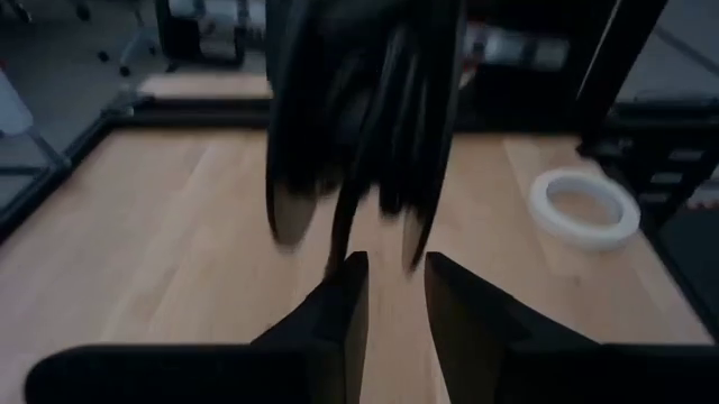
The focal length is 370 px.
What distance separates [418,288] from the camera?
364 millimetres

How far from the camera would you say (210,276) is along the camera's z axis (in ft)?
1.24

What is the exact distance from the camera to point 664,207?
612mm

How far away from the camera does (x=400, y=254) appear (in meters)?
0.40

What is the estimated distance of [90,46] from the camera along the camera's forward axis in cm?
278.9

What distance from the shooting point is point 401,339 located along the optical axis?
32.7 centimetres

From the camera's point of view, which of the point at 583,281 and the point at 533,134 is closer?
the point at 583,281

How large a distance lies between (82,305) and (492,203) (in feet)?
1.50

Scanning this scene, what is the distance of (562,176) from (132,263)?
512mm

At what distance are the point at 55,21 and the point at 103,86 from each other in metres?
1.58

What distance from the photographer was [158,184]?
1.578 ft

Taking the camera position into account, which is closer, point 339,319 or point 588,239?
point 339,319

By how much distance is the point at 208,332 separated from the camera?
0.33 metres

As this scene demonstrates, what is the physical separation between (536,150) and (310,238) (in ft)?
1.14

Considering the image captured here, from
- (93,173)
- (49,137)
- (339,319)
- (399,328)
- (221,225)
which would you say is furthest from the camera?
(49,137)

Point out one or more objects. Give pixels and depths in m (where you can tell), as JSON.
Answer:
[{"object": "thin black cord", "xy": [337, 219]}, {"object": "white tape roll", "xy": [584, 208], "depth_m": 0.436}]

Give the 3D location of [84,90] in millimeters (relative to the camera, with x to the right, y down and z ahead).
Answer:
(-1772, -735, 2299)

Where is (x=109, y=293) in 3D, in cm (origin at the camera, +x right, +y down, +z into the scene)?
(-25.5, 8.9, 36.3)
